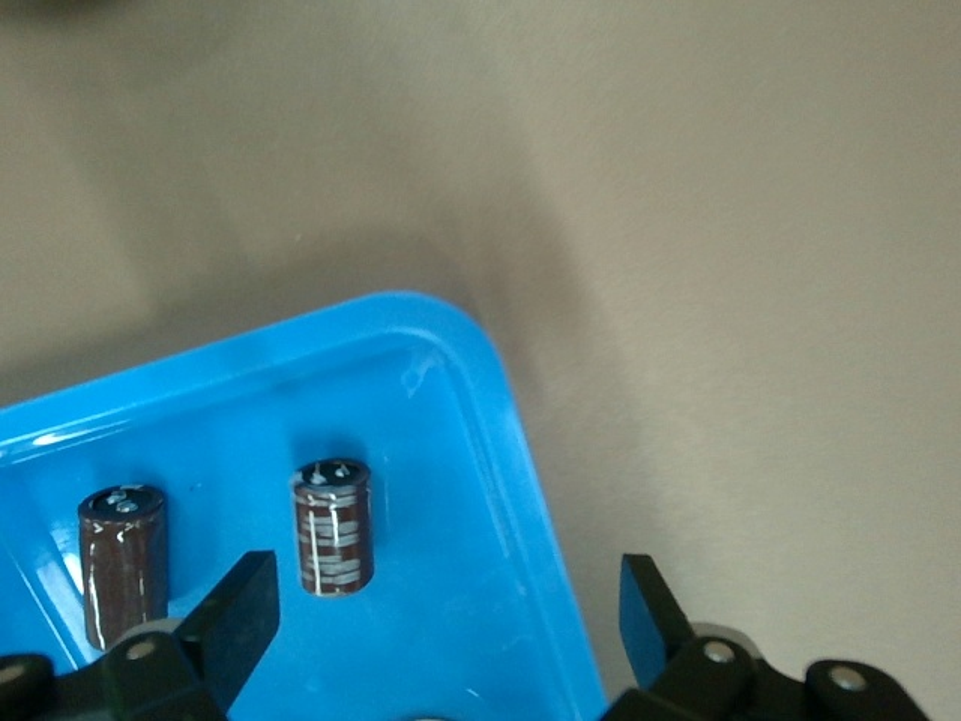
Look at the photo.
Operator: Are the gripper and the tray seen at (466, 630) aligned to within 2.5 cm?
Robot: No.
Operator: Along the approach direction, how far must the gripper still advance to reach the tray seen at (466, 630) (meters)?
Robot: 0.087 m.
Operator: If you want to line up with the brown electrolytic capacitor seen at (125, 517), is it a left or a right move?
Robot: Left.
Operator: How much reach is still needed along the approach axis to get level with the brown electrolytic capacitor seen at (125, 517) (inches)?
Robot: 2.4 in.
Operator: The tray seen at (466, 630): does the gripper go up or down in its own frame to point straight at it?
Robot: Down.
